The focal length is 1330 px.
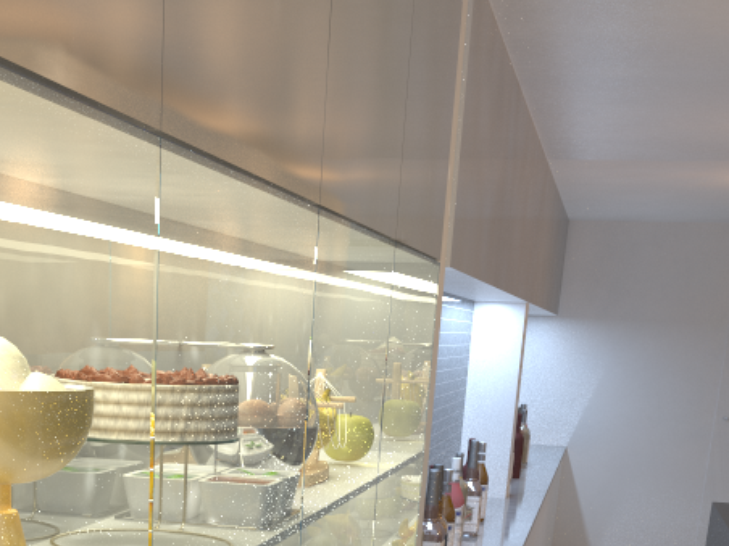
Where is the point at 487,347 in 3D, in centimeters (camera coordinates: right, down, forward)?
(31, 19, 351)

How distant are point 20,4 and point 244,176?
0.30 m

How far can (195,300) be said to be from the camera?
2.30ft

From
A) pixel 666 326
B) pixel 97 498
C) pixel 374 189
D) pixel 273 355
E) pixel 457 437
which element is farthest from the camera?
pixel 666 326

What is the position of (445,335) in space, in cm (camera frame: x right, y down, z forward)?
(17, 13, 298)

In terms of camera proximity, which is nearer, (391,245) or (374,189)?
(374,189)

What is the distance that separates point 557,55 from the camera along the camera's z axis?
2352 mm

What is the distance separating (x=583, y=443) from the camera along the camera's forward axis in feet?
17.6

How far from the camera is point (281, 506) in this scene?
91 cm

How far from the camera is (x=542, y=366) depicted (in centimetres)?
540

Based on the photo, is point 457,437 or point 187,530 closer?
point 187,530

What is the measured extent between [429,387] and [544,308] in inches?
101

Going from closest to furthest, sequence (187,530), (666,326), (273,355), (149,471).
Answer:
(149,471)
(187,530)
(273,355)
(666,326)

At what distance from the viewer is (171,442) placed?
0.67 metres

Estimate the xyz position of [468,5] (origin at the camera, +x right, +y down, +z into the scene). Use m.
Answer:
(0.12, -0.29, 1.83)

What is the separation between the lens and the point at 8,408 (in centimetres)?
48

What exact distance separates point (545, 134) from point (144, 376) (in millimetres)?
2646

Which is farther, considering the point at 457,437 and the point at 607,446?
the point at 607,446

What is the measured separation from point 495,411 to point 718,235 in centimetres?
209

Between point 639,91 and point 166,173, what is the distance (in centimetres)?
209

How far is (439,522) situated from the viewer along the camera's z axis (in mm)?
2145

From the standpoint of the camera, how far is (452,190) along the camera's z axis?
71.8 inches

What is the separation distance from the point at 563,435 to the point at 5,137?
501 cm
